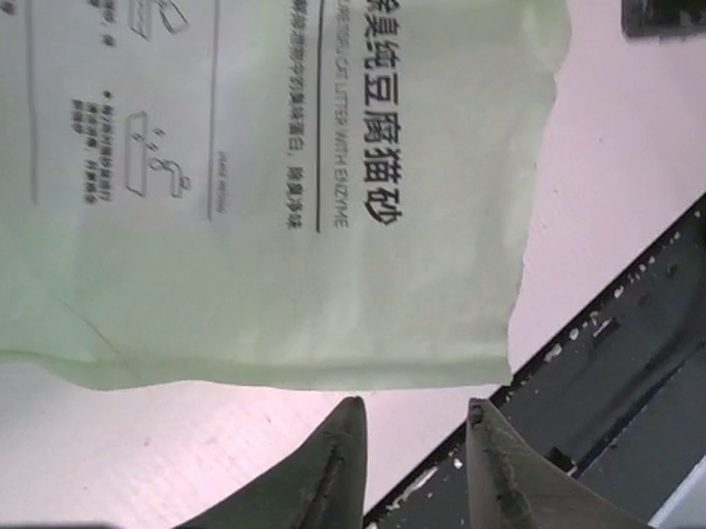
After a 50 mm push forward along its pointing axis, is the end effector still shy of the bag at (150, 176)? yes
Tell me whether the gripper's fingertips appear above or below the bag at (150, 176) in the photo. The gripper's fingertips appear below the bag at (150, 176) in the photo.
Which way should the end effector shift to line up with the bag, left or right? From what I can see, left.
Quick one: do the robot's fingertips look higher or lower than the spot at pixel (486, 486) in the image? In the image, the robot's fingertips appear higher than the spot at pixel (486, 486).
